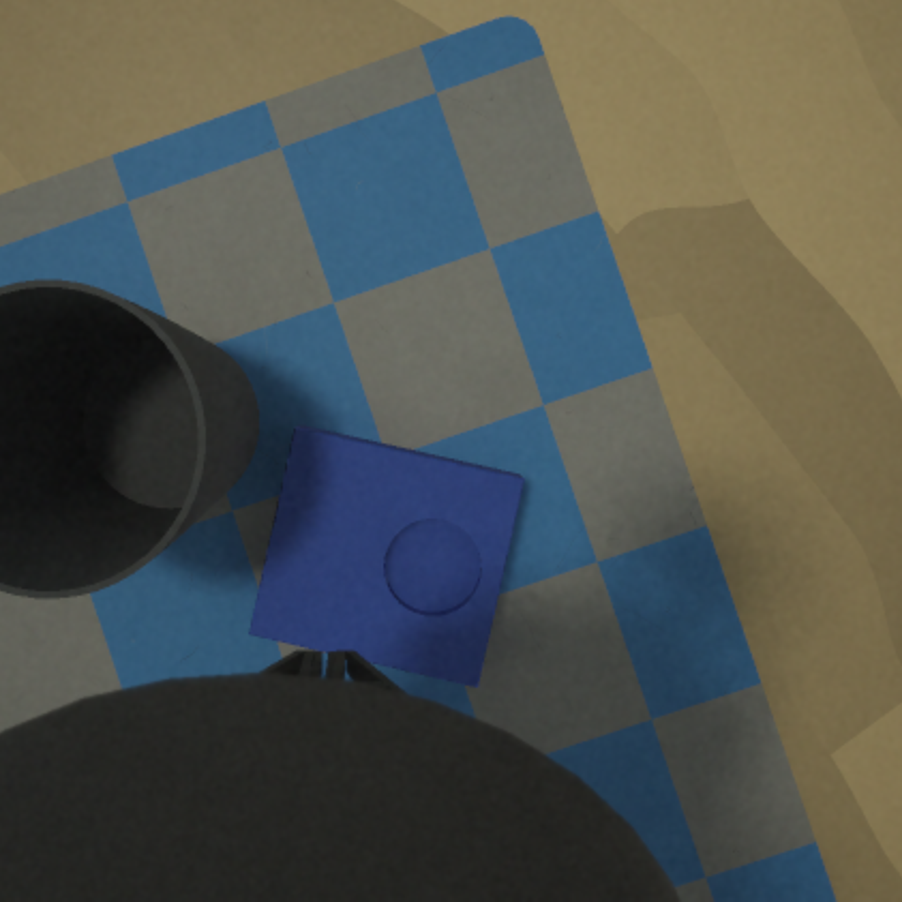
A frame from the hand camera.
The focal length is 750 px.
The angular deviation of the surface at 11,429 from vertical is 5 deg.
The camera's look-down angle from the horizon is 85 deg.
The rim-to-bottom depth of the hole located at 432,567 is 0.4 centimetres.
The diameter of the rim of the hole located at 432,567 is 2.8 centimetres.
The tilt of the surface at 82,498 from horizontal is 85 deg.
